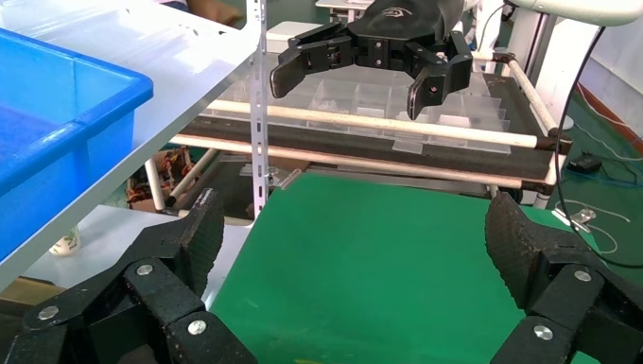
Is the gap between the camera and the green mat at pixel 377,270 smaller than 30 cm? No
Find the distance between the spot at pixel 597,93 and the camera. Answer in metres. 3.310 m
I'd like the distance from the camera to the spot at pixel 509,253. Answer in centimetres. 13.5 cm
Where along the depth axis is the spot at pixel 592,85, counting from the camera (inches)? 133.9 in
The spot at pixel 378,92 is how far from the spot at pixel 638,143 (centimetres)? 257.5 cm
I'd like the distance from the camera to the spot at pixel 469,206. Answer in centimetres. 77.0 cm
